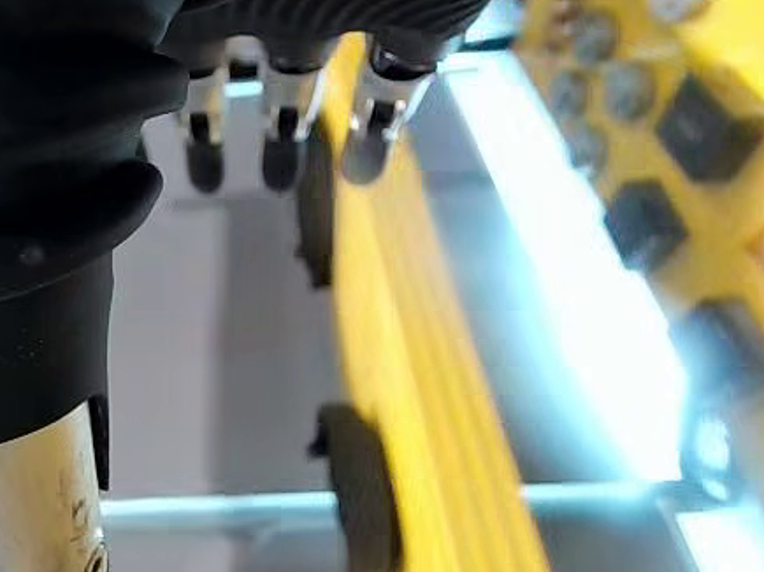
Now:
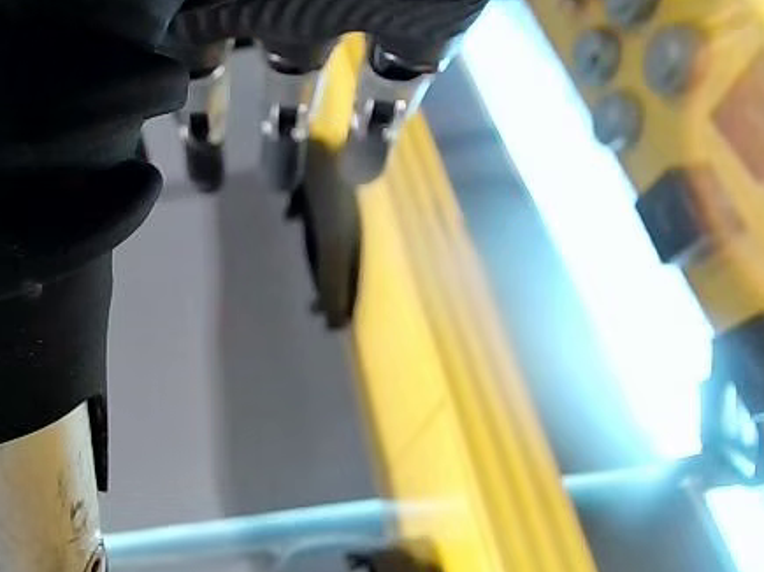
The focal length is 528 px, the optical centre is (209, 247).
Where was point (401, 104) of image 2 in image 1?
on the gripper
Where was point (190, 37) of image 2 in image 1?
on the gripper
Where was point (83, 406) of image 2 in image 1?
on the gripper
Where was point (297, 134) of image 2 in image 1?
on the gripper
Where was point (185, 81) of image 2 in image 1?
on the gripper
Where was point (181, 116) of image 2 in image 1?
on the gripper
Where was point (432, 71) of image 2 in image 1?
on the gripper
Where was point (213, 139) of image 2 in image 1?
on the gripper
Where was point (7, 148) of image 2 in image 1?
on the gripper
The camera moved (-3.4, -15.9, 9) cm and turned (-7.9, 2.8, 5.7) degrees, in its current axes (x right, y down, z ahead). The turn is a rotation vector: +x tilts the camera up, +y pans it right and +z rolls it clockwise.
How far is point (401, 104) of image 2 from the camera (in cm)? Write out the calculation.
Match in image 1: it moves with the camera, so can't triangulate
Depth by eye ~ 15.6 cm
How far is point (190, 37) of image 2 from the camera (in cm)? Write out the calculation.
Match in image 1: it moves with the camera, so can't triangulate
Depth by eye ~ 11.3 cm
